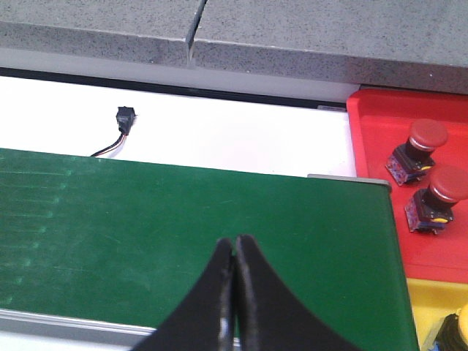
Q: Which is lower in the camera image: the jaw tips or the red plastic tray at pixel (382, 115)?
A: The jaw tips are lower in the camera image.
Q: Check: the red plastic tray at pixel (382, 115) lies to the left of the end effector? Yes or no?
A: No.
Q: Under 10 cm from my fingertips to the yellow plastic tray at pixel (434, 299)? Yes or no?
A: No.
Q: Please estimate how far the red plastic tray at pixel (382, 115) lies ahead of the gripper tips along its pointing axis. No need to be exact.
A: 38 cm more.
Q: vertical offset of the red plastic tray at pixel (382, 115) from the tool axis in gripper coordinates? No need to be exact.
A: Shift 3 cm down.
